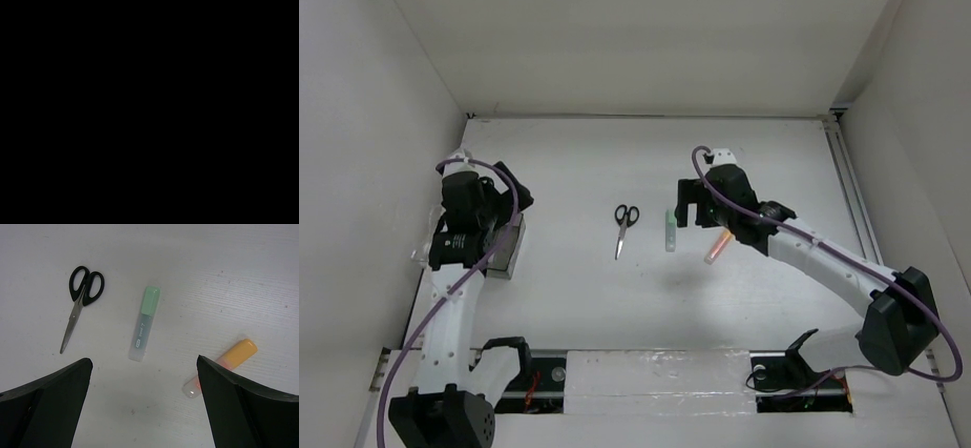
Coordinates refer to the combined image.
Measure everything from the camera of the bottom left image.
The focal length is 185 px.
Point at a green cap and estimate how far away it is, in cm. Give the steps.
Pixel: (150, 301)
Edges: (147, 314), (154, 286)
Size in pixels = √((154 - 147)² + (314 - 286)²) = 29 px
Physical size ≈ 4.4 cm
Depth = focal length · physical size / size in pixels = 185 · 4.4 / 29 = 28.1 cm
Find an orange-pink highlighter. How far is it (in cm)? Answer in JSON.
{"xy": [240, 353], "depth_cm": 25.4}
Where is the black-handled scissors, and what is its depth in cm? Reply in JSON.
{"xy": [77, 310], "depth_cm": 31.9}
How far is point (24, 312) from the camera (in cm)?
34.4
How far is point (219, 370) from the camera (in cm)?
10.8
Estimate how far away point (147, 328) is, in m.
0.29
